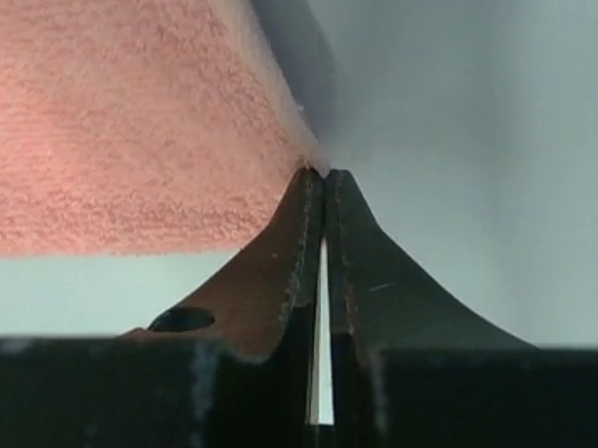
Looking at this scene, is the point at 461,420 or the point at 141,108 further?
the point at 141,108

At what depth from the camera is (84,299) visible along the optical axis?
0.741 feet

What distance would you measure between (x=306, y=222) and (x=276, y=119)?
0.052 meters

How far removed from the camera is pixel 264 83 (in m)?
0.170

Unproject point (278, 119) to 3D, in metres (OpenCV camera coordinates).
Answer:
(-0.005, -0.028, 0.172)

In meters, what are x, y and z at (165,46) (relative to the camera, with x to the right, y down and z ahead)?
(-0.036, -0.049, 0.175)

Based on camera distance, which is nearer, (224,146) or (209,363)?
(209,363)

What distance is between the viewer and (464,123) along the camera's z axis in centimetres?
14.7

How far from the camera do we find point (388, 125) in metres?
0.154

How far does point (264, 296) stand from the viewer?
9.1 cm

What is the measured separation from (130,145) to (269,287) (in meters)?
0.116

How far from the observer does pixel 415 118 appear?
5.93 inches

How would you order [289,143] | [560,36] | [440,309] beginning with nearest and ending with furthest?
1. [440,309]
2. [560,36]
3. [289,143]

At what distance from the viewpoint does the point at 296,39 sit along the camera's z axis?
0.153m

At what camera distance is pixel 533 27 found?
0.132 m

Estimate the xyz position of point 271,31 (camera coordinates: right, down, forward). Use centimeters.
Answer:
(-0.6, -4.7, 15.5)

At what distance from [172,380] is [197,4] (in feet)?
0.483

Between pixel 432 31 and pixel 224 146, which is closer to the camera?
pixel 432 31

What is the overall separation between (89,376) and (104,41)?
0.160 m

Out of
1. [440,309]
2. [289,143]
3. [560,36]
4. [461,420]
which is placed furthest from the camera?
[289,143]

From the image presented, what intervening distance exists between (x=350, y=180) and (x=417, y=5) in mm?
42

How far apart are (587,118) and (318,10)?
0.215 feet

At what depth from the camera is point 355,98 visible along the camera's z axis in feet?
0.505
